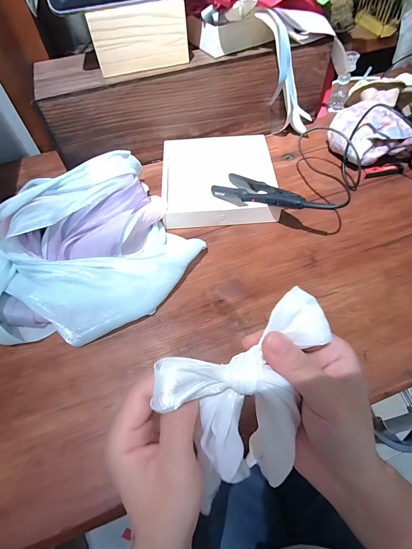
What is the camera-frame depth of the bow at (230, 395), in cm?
18.8
